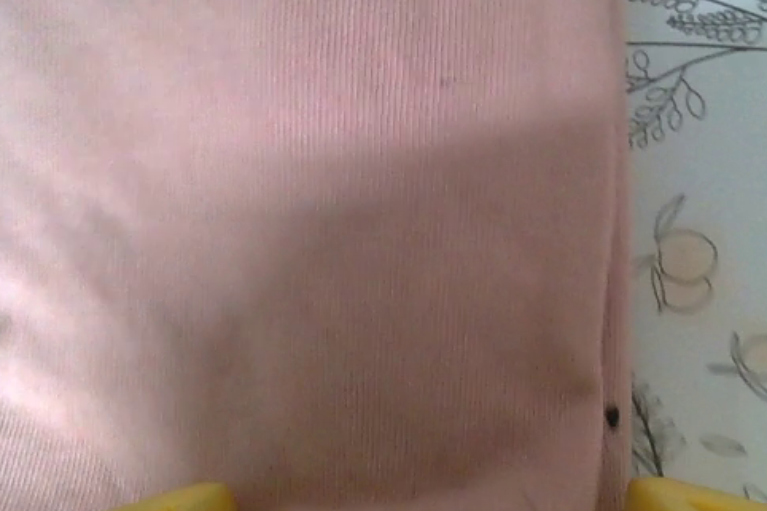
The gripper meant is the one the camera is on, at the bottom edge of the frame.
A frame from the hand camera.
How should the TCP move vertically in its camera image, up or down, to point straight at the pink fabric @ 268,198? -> up
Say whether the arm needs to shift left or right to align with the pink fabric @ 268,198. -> left
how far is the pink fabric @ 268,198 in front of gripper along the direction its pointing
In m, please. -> 0.03
